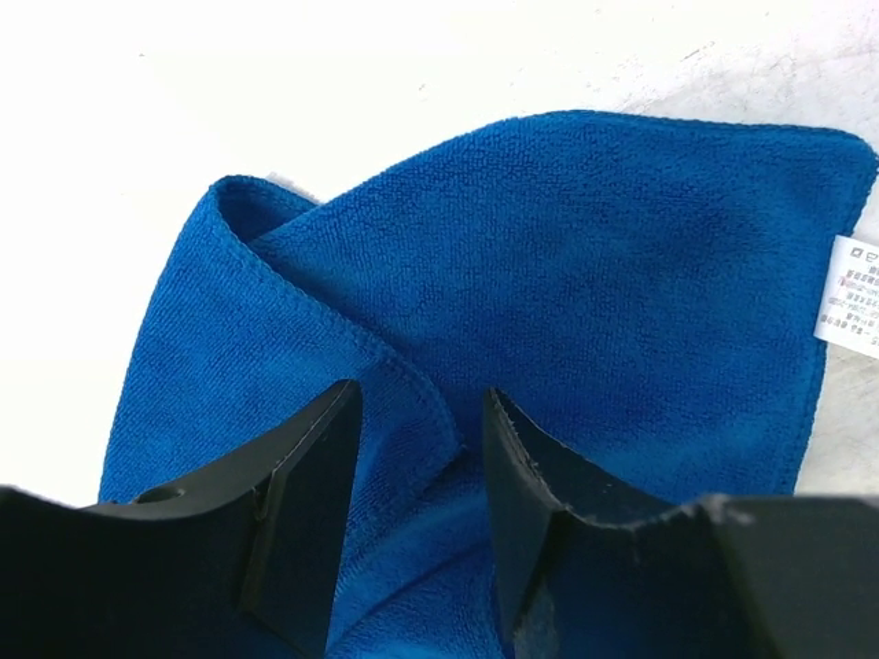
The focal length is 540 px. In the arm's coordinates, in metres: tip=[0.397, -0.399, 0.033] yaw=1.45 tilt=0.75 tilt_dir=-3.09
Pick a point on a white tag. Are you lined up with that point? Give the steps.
White tag: at (852, 294)
Where the gripper would land if lowered vertically: (418, 397)
Gap right in the image ≈ 0.109 m
Gap up in the image ≈ 0.030 m
Image right, in the arm's axes = (cos(yaw), sin(yaw)) = (cos(1.45), sin(1.45)) = (0.121, 0.993)
Image up, in the arm's axes = (-sin(yaw), cos(yaw)) = (-0.993, 0.121)
Move = gap right × image right + gap up × image up = 0.109 × (0.121, 0.993) + 0.030 × (-0.993, 0.121) = (-0.017, 0.112) m
New position = tip + move = (0.397, -0.399) + (-0.017, 0.112) = (0.380, -0.287) m
Length of the move = √((-0.017)² + 0.112²) = 0.113 m
Lined up (within 0.02 m)? 0.113 ≥ 0.02, so no
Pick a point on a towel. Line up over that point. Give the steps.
Towel: at (577, 262)
Where the gripper would land if lowered vertically: (418, 397)
Gap right in the image ≈ 0.041 m
Gap up in the image ≈ 0.037 m
Image right, in the arm's axes = (cos(yaw), sin(yaw)) = (cos(1.45), sin(1.45)) = (0.121, 0.993)
Image up, in the arm's axes = (-sin(yaw), cos(yaw)) = (-0.993, 0.121)
Move = gap right × image right + gap up × image up = 0.041 × (0.121, 0.993) + 0.037 × (-0.993, 0.121) = (-0.032, 0.045) m
New position = tip + move = (0.397, -0.399) + (-0.032, 0.045) = (0.365, -0.354) m
Length of the move = √((-0.032)² + 0.045²) = 0.055 m
Lined up before moving (within 0.02 m)? 0.055 ≥ 0.02, so no
